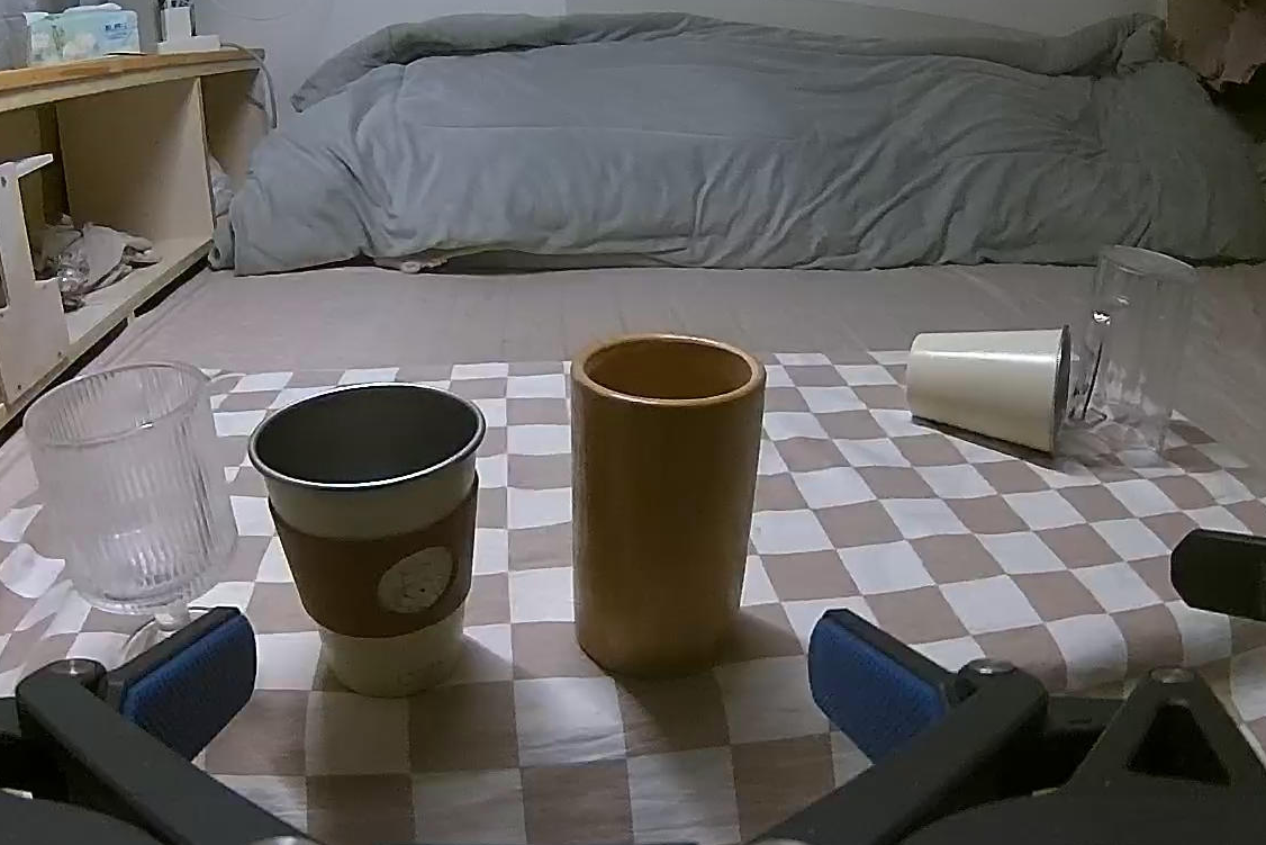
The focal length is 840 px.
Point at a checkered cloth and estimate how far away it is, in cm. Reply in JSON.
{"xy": [974, 550], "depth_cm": 38.7}
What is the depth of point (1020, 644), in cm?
32.2
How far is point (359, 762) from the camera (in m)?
0.294
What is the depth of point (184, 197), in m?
1.161
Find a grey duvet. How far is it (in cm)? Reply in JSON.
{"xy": [636, 138], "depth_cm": 116.0}
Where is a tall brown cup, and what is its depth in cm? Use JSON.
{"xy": [668, 413], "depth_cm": 27.6}
